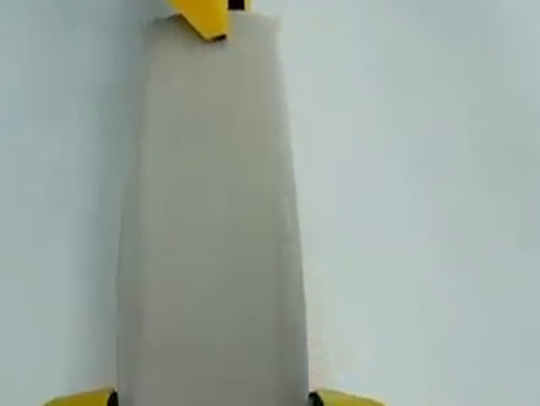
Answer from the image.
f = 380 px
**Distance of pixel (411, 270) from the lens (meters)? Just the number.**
0.149

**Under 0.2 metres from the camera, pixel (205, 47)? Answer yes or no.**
Yes

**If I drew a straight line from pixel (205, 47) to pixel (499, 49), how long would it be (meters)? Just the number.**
0.205

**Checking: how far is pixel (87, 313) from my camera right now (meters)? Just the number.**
0.131

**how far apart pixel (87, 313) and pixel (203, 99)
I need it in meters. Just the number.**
0.093

